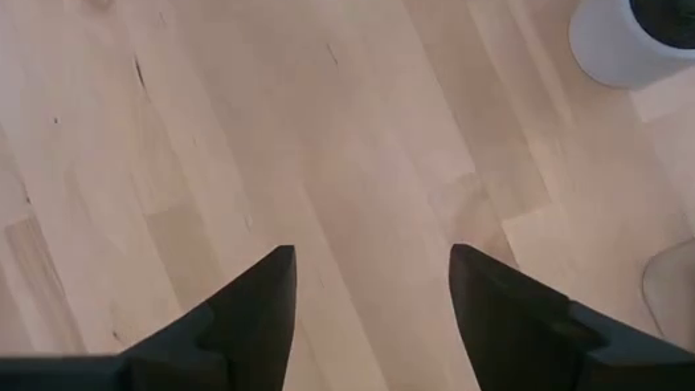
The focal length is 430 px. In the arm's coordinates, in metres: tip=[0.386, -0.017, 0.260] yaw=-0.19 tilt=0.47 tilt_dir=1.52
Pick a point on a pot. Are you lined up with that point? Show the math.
Pot: pixel (649, 25)
Where the gripper would land: (372, 251)
Error right in the picture: about 0.188 m
Error up in the picture: about 0.153 m
Picture right, in the arm's axes = (cos(yaw), sin(yaw)) = (cos(-0.19), sin(-0.19)) = (0.982, -0.189)
Picture up, in the arm's axes = (-sin(yaw), cos(yaw)) = (0.189, 0.982)
Move = error right * picture right + error up * picture up = 0.188 * (0.982, -0.189) + 0.153 * (0.189, 0.982) = (0.214, 0.115) m
Goal = tip + move = (0.386, -0.017) + (0.214, 0.115) = (0.600, 0.098) m
Length of the move = sqrt(0.214^2 + 0.115^2) = 0.243 m
Lined up (within 0.02 m)? 0.243 >= 0.02, so no
